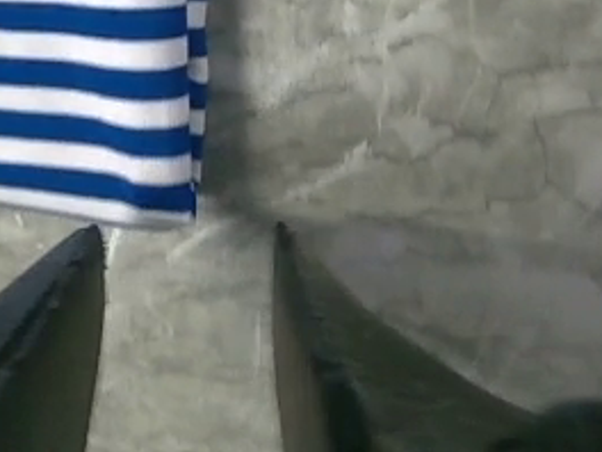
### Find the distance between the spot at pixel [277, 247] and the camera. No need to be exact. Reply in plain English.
Maybe 14 centimetres.

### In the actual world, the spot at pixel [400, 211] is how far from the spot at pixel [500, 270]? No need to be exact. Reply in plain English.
The distance is about 2 centimetres.

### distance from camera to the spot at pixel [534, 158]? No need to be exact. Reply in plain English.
That's 14 centimetres.

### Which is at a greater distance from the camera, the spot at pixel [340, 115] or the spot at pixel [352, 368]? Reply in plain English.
The spot at pixel [340, 115], by depth.

